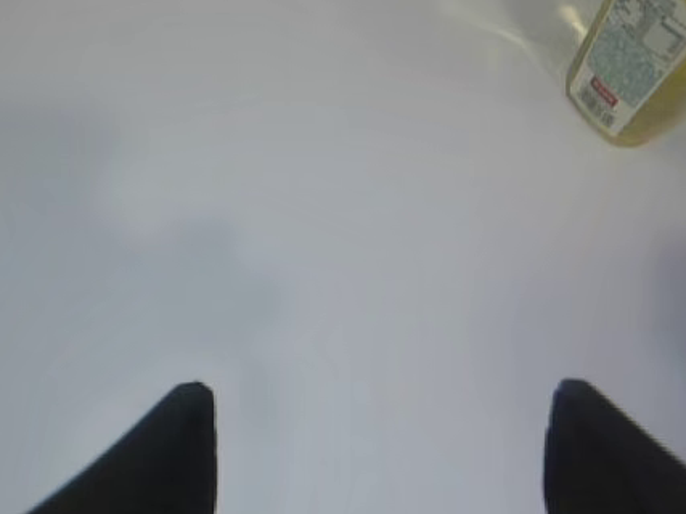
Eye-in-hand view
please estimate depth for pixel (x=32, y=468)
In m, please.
0.377 metres

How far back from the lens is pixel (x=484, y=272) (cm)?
39.4 centimetres

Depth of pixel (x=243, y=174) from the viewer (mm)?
411 millimetres

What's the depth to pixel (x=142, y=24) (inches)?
17.1 inches

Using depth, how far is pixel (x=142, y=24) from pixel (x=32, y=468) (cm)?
23.5 centimetres

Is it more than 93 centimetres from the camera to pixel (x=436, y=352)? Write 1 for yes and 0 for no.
0

